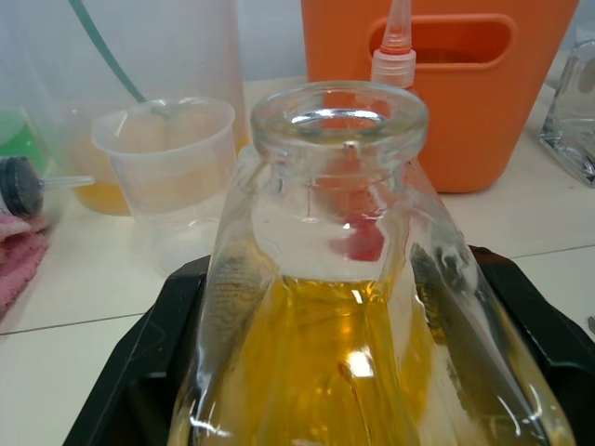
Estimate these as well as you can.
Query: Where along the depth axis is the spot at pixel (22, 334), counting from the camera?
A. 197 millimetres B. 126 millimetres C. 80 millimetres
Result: A
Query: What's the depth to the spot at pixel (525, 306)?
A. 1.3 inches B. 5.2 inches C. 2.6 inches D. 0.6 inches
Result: C
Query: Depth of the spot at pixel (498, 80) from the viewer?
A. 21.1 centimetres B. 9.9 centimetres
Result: A
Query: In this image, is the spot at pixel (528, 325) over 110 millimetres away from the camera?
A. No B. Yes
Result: A
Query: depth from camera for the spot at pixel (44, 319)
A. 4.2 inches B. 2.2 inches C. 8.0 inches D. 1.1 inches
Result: C
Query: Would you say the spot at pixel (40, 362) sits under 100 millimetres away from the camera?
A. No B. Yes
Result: A
